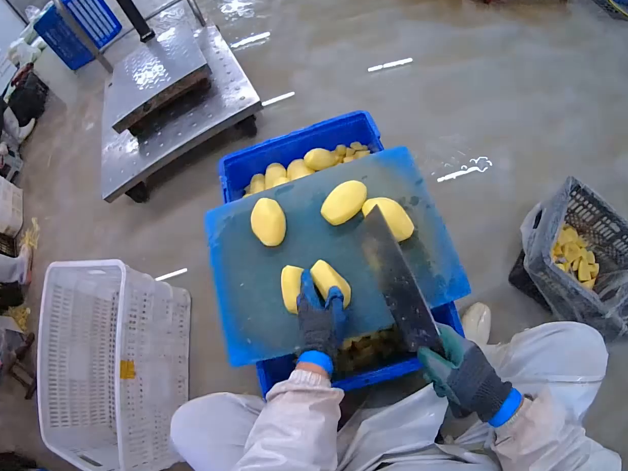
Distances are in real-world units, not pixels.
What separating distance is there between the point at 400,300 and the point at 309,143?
1.644 feet

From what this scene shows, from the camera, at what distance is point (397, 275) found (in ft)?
1.364

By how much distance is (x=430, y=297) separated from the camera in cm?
52.3

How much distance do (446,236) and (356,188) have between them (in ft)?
0.658

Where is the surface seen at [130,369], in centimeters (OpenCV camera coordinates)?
(-45.8, 33.8, 63.6)

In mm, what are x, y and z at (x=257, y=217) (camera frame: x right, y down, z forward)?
(-108, -34, 600)

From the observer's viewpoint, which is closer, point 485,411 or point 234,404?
point 485,411

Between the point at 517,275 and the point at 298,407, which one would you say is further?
the point at 517,275

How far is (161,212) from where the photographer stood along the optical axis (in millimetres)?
1175

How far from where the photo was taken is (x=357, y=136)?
2.698 ft

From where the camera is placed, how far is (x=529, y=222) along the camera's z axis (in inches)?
29.77

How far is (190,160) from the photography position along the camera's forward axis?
1129 mm

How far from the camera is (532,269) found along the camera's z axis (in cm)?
65.8

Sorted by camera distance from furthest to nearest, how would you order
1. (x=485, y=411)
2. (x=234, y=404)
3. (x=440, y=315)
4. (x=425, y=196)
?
(x=425, y=196)
(x=440, y=315)
(x=234, y=404)
(x=485, y=411)

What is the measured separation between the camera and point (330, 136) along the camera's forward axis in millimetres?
786

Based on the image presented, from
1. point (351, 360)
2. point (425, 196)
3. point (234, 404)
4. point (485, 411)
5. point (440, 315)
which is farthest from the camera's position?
point (351, 360)

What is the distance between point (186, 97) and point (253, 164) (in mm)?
526

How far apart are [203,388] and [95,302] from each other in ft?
1.709

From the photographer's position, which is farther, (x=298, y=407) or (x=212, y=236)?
(x=212, y=236)

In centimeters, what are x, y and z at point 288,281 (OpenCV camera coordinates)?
(-4.5, 8.2, 55.9)

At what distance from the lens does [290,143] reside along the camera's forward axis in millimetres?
775

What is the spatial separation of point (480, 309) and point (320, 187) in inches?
21.63

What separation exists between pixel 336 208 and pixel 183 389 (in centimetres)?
76.6
